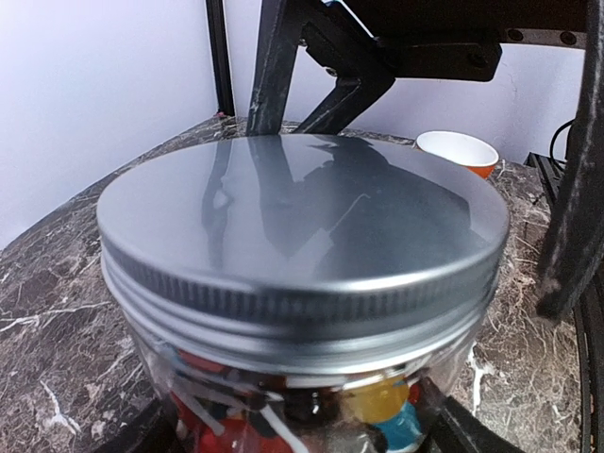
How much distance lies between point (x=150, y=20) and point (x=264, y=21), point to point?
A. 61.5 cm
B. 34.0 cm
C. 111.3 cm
A.
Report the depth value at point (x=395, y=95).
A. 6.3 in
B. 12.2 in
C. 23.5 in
C.
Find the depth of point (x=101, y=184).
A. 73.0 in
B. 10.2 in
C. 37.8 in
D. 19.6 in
D.
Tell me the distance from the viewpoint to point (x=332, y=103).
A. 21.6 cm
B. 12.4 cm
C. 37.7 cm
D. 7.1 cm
B.
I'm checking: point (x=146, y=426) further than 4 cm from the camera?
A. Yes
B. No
A.
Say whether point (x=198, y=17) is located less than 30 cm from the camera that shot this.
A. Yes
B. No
B.
